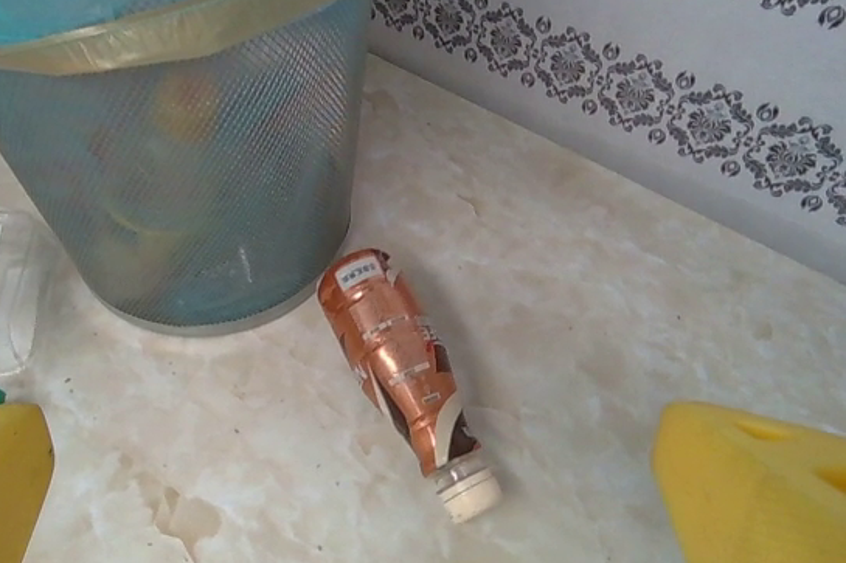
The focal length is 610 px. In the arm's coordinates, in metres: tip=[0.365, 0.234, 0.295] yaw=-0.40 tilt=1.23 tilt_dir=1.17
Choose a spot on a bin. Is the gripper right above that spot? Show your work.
Bin: at (194, 135)
Where the gripper would land: below the image
Gap right in the image ≈ -0.072 m
Gap up in the image ≈ 0.187 m
Image right, in the arm's axes = (cos(yaw), sin(yaw)) = (cos(-0.40), sin(-0.40)) = (0.921, -0.389)
Image up, in the arm's axes = (-sin(yaw), cos(yaw)) = (0.389, 0.921)
Move = gap right × image right + gap up × image up = -0.072 × (0.921, -0.389) + 0.187 × (0.389, 0.921) = (0.006, 0.200) m
New position = tip + move = (0.365, 0.234) + (0.006, 0.200) = (0.371, 0.434) m
Length of the move = √(0.006² + 0.200²) = 0.200 m
Lined up (within 0.02 m)? 0.200 ≥ 0.02, so no
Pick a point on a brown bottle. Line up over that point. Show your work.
Brown bottle: at (404, 368)
Where the gripper would land: below the image
Gap right in the image ≈ 0.034 m
Gap up in the image ≈ 0.139 m
Image right, in the arm's axes = (cos(yaw), sin(yaw)) = (cos(-0.40), sin(-0.40)) = (0.921, -0.389)
Image up, in the arm's axes = (-sin(yaw), cos(yaw)) = (0.389, 0.921)
Move = gap right × image right + gap up × image up = 0.034 × (0.921, -0.389) + 0.139 × (0.389, 0.921) = (0.085, 0.115) m
New position = tip + move = (0.365, 0.234) + (0.085, 0.115) = (0.450, 0.349) m
Length of the move = √(0.085² + 0.115²) = 0.143 m
Lined up to begin with (within 0.02 m)? 0.143 ≥ 0.02, so no
